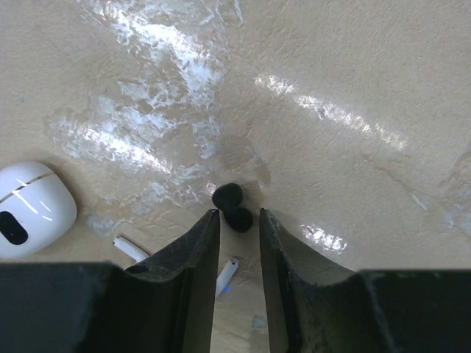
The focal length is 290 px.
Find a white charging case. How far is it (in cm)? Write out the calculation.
Location: (38, 207)
Opposite edges: (38, 162), (38, 250)
Span in pixels = 250 − 162 = 88 px
Physical span ≈ 4.6 cm
Depth = focal length × physical span ÷ span in pixels = 290 × 4.6 ÷ 88 = 15.2 cm
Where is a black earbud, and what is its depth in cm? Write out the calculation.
Location: (228, 196)
Opposite edges: (220, 186), (250, 227)
Span in pixels = √((250 − 220)² + (227 − 186)²) = 51 px
Physical span ≈ 2.7 cm
Depth = focal length × physical span ÷ span in pixels = 290 × 2.7 ÷ 51 = 15.4 cm
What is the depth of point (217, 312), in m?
0.172
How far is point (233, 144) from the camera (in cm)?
15.0
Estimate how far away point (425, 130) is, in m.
0.141
